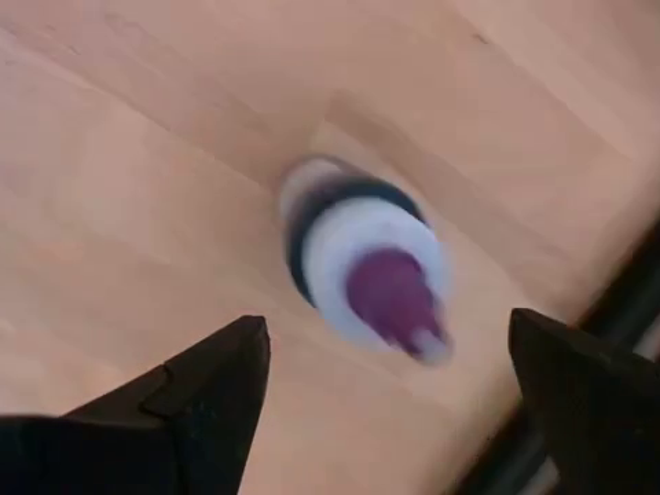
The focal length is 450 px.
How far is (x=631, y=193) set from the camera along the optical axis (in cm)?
19.1

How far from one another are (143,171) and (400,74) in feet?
0.325

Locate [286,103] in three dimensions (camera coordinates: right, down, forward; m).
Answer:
(-0.015, -0.051, 0.161)

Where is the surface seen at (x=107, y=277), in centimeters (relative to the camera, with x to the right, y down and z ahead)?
(-8.3, 1.1, 16.9)

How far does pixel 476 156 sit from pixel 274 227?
0.085 m

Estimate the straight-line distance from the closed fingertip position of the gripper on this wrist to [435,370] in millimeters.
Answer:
106

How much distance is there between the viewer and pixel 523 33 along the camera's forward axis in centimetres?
16.6

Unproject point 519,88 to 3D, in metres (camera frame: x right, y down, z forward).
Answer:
(0.074, -0.062, 0.171)

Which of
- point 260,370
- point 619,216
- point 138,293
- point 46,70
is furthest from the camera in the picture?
point 619,216

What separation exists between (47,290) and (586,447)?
0.176 meters

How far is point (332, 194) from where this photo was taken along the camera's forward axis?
0.165m

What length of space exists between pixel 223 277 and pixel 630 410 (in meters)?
0.141

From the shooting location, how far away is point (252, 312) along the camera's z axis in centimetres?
18.1

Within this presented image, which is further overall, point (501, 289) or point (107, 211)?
point (501, 289)

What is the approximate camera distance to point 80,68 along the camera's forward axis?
14.8cm

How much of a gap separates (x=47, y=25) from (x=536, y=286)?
210 millimetres

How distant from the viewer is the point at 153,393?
6.4 centimetres

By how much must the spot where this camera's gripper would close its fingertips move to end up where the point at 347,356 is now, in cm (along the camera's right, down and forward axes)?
(-0.7, 2.8, 8.5)

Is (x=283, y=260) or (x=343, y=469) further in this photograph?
(x=343, y=469)

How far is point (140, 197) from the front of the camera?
0.163 m

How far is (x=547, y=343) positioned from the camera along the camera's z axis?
87mm

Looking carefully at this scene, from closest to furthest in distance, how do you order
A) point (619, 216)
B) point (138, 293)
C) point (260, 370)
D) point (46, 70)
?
point (260, 370)
point (46, 70)
point (138, 293)
point (619, 216)

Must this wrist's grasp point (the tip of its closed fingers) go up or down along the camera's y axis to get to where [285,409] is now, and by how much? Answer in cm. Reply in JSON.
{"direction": "down", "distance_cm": 5.2}

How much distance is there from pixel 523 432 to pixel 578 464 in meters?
0.146

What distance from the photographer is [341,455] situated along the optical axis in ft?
0.683

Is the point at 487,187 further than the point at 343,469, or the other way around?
the point at 343,469

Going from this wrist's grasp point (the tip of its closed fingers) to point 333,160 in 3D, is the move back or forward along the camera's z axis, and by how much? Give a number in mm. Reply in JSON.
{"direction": "forward", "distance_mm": 60}
